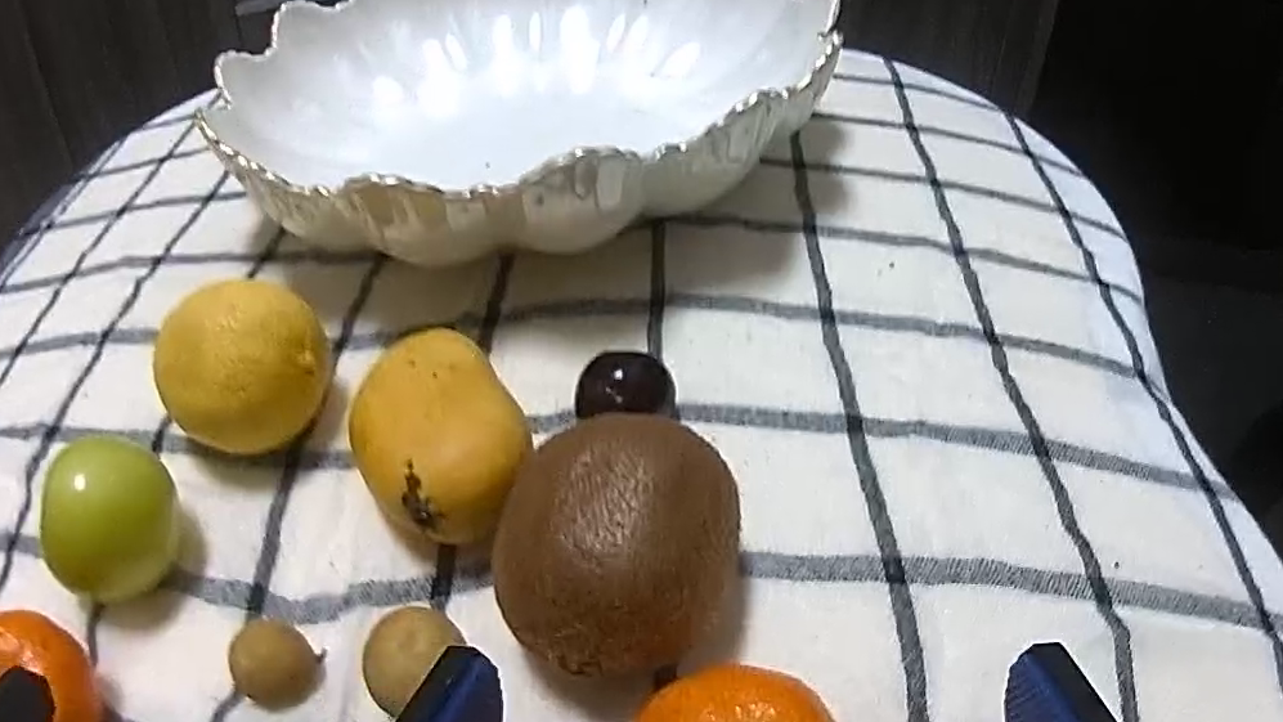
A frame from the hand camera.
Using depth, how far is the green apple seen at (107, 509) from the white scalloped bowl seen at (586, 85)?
About 314mm
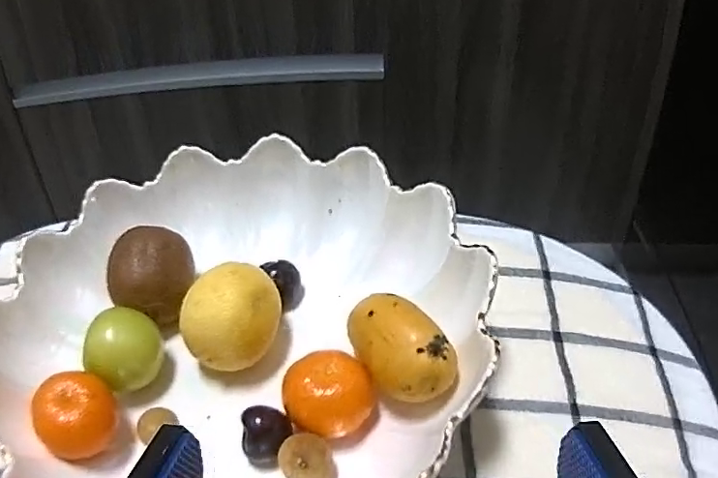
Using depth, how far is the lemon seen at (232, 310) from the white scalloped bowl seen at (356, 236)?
About 110mm
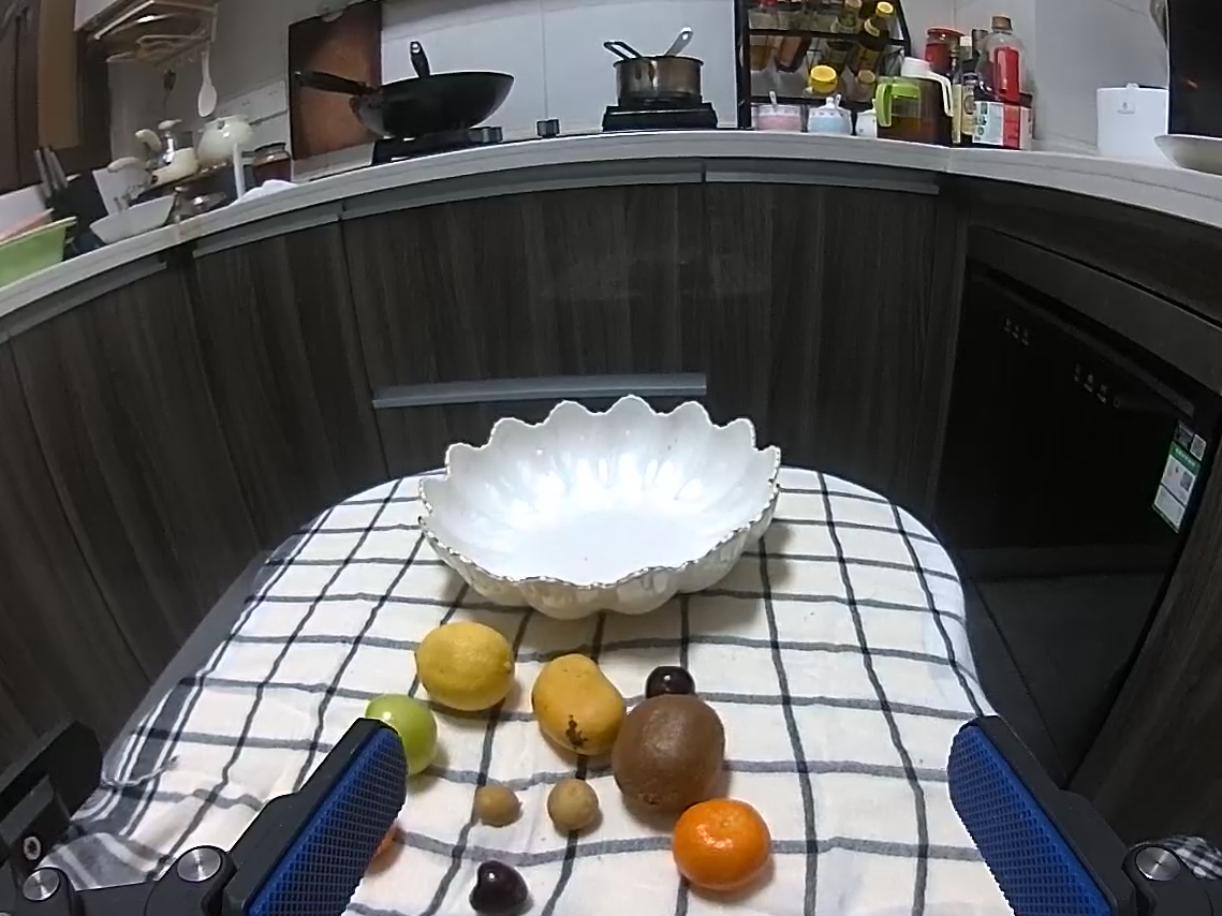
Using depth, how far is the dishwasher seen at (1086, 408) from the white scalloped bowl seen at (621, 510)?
About 487mm
